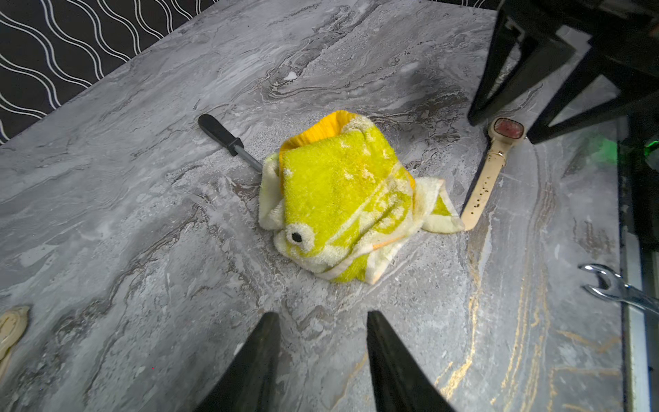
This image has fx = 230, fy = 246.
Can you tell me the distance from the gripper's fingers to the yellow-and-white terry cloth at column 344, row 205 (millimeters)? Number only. 87
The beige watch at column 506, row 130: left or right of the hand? right
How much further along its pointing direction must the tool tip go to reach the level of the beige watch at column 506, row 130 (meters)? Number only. 0.195
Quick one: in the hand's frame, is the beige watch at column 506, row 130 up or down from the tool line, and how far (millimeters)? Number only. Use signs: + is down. -32
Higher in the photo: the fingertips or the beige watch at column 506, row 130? the beige watch at column 506, row 130
